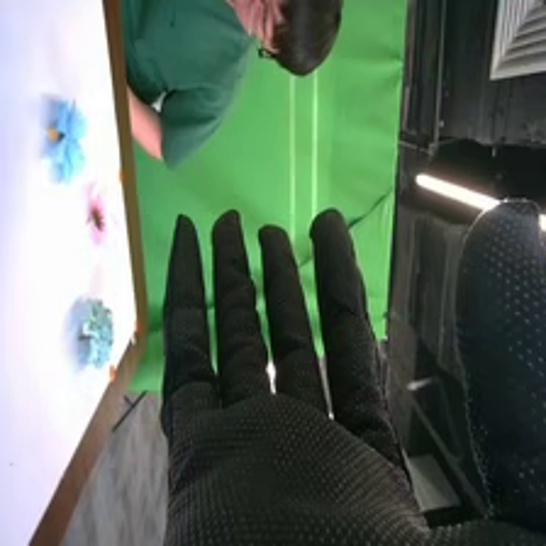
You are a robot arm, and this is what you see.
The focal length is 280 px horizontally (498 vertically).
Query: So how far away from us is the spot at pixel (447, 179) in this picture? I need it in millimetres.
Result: It's roughly 2254 millimetres from the lens.
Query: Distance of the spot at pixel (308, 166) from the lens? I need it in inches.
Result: That's 57.9 inches.
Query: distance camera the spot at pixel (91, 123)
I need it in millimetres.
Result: About 334 millimetres from the camera.
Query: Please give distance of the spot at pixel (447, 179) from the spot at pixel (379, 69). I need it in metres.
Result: My estimate is 1.213 metres.
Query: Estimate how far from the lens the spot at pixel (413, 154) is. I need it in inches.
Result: I'd say 114.1 inches.
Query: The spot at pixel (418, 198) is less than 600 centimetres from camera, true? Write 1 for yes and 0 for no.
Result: 1
